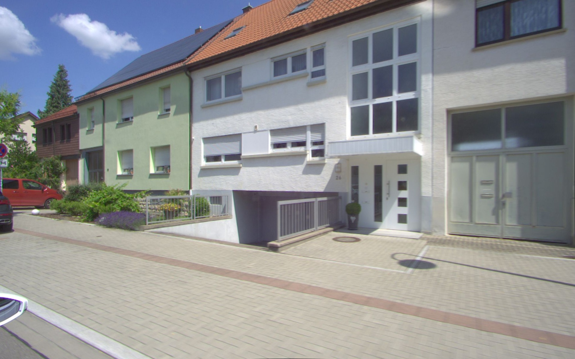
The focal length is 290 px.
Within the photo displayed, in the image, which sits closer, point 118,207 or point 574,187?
point 574,187

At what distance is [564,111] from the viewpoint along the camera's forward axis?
7597 mm

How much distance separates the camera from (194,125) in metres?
14.0

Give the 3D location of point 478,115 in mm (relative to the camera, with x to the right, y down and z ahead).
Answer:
(5234, -1857, 8095)

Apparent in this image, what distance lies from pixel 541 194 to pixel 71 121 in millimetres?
26129

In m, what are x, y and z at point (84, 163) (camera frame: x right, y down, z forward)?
(-13.89, -1.44, 20.12)

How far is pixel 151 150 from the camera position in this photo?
15742 mm

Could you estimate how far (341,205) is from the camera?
979 cm

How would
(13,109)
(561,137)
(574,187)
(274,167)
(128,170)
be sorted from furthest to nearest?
(128,170) > (13,109) > (274,167) > (561,137) > (574,187)

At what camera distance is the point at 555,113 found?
28.5ft

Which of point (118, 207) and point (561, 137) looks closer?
point (561, 137)

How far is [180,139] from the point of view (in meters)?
14.4

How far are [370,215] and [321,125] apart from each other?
11.2 ft

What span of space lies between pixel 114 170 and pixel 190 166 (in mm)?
6870

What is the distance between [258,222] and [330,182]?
204 inches

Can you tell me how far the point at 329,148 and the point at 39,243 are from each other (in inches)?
316

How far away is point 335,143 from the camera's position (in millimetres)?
10004

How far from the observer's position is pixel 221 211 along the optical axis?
1300 centimetres

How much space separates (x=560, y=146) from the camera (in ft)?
23.4

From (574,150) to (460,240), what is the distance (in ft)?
10.7

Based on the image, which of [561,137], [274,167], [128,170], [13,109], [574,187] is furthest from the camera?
[128,170]

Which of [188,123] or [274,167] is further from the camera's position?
[188,123]

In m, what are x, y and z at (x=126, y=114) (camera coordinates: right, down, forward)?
(-9.60, -4.03, 17.52)
